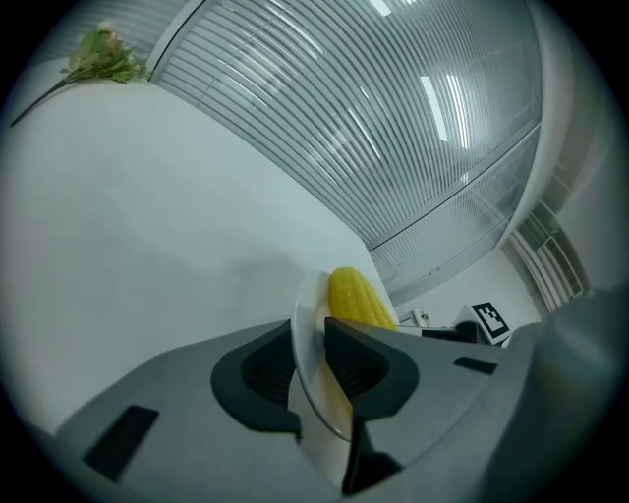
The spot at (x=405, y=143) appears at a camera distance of 0.391m.
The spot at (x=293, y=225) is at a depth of 0.267m.
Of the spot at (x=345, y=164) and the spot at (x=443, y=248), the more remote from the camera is the spot at (x=443, y=248).
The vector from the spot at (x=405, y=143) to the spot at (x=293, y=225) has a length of 0.481m.
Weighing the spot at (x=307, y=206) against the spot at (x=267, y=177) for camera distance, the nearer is the spot at (x=267, y=177).
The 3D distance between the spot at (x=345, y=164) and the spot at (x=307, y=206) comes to 0.209m.
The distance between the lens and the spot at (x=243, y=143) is 0.294m.
